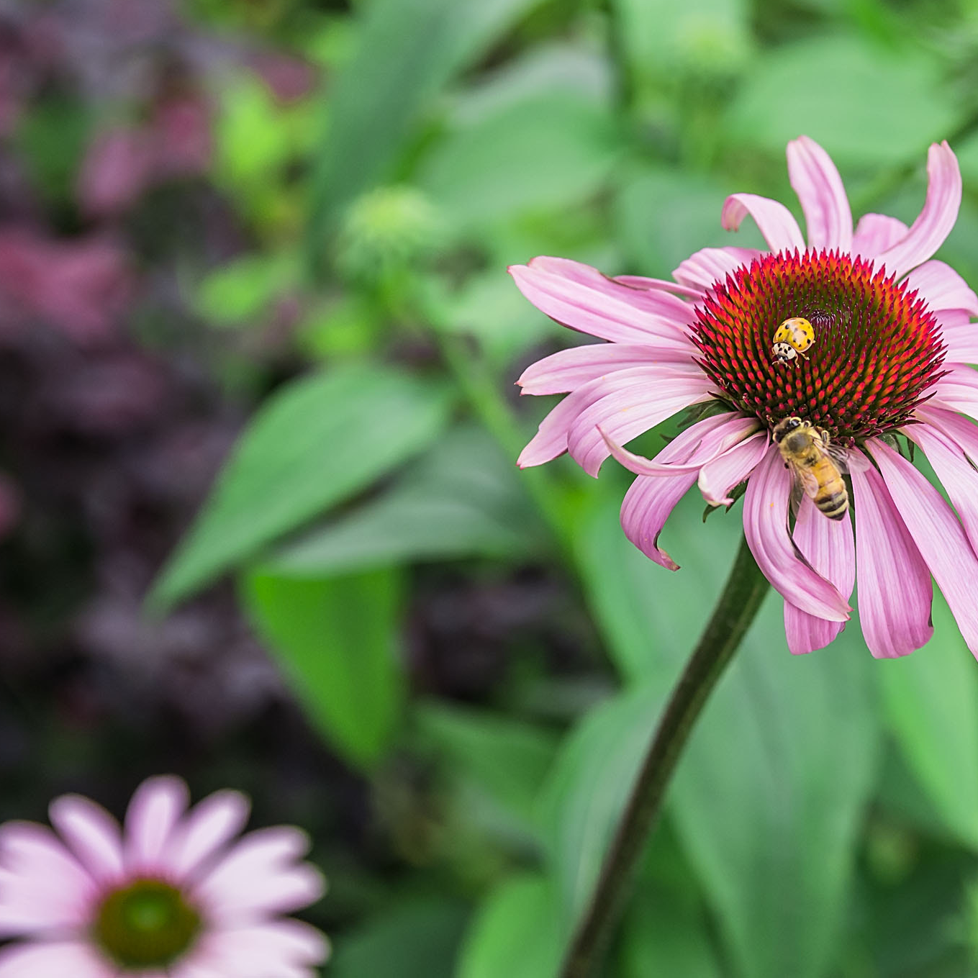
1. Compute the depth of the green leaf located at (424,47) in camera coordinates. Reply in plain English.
About 411mm from the camera.
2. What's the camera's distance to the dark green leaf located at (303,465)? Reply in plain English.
It's 353mm away.
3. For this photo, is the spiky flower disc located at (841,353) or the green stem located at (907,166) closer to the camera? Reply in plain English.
I'd say the spiky flower disc.
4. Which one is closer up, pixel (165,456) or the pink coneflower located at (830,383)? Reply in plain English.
The pink coneflower located at (830,383), I think.
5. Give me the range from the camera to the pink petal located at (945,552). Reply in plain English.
The depth is 206mm.
